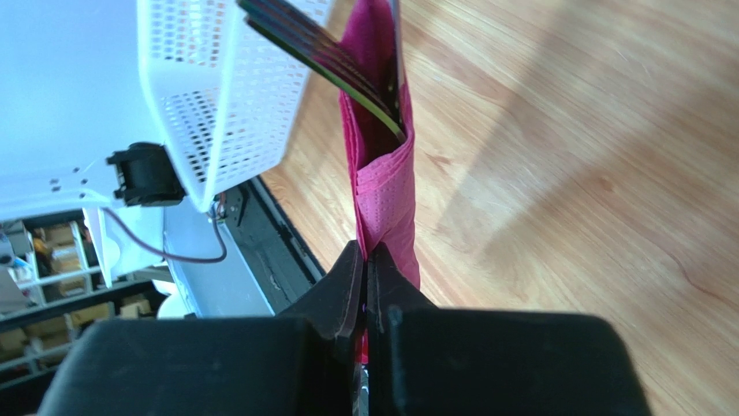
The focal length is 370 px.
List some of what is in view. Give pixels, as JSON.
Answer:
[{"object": "utensils", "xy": [334, 62]}]

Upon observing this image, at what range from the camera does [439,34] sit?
26.3 centimetres

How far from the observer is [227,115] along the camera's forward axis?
314 millimetres

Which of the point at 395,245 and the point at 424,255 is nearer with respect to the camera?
the point at 395,245

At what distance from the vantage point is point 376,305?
84mm

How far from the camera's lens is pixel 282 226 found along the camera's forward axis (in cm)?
49.5

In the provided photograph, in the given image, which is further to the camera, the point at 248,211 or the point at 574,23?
the point at 248,211

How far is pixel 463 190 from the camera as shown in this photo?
0.885 ft

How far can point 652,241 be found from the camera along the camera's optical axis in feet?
0.619

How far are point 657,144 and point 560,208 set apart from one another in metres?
0.058

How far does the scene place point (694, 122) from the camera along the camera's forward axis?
16.9cm

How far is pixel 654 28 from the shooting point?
0.174 meters

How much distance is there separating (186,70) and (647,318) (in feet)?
1.866

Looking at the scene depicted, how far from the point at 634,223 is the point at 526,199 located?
0.193ft

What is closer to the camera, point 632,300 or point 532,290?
point 632,300

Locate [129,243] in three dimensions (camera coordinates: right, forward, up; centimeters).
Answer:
(-60.5, 95.0, -9.4)

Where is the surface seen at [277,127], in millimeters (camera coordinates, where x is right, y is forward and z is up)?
(-94, 402, 86)

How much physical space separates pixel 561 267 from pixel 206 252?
699mm
